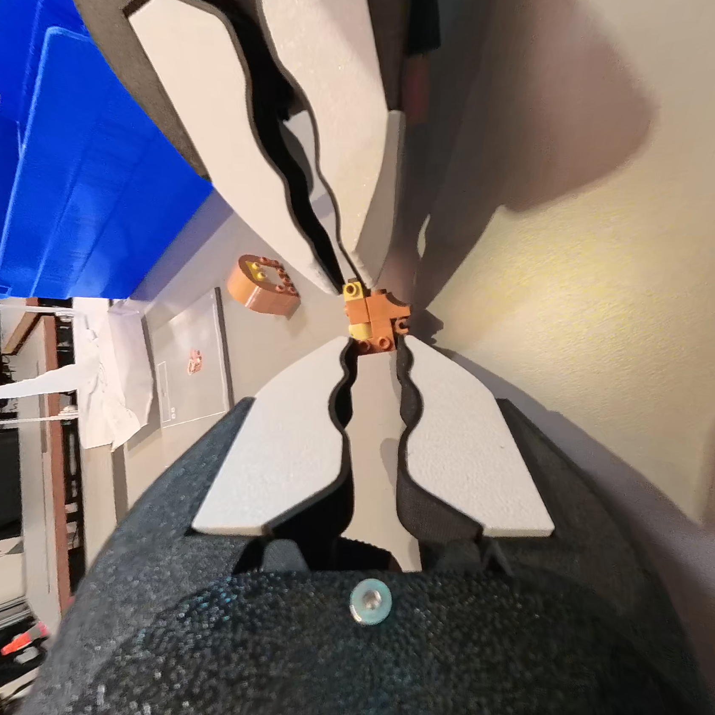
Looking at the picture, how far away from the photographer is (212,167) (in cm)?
11.6

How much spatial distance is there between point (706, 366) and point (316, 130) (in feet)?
0.428

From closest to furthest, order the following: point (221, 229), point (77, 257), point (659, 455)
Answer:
point (659, 455) < point (221, 229) < point (77, 257)

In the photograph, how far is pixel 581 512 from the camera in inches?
2.44

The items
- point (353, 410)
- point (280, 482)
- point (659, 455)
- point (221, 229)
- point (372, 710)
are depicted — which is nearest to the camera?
point (372, 710)

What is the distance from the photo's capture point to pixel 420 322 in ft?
0.503

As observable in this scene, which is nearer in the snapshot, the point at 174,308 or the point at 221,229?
the point at 221,229

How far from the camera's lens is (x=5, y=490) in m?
1.997

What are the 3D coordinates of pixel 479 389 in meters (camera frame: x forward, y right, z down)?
(0.095, 0.035, 0.009)

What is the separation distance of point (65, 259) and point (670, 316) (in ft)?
1.318

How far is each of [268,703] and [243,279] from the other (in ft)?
0.590

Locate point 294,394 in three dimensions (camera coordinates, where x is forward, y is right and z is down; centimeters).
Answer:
(9.6, -1.7, 1.1)

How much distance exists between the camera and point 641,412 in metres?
0.100

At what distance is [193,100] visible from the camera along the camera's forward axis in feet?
0.350

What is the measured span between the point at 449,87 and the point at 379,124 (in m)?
0.077

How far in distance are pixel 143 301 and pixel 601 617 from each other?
425mm

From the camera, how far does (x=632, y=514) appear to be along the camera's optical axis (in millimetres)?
101

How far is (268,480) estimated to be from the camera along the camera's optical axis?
7.1cm

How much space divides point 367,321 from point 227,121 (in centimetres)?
7.6

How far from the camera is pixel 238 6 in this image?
0.105 meters

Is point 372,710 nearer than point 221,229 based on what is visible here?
Yes

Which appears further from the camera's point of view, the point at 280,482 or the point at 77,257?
the point at 77,257

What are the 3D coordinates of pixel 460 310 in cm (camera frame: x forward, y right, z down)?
(14.1, 4.3, -2.0)
